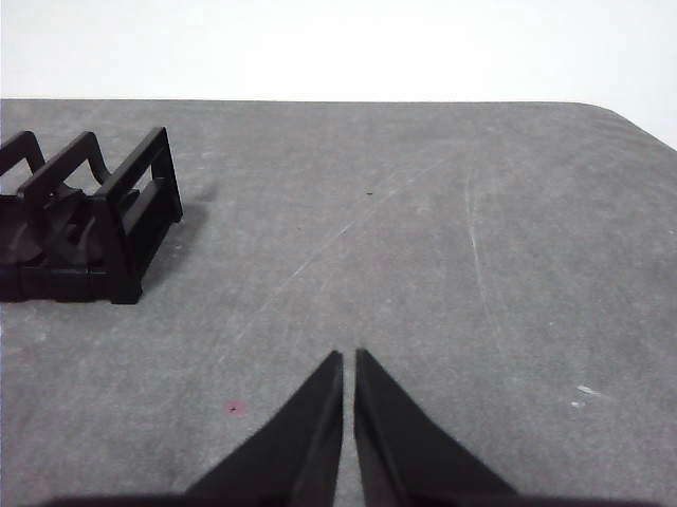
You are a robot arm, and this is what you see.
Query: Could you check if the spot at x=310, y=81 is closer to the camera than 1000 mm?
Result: Yep
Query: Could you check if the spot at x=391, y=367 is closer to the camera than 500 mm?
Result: Yep
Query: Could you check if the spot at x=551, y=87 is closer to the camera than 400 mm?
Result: Nope
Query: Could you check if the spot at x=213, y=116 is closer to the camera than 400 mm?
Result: Nope
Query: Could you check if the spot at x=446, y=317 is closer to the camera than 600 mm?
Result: Yep
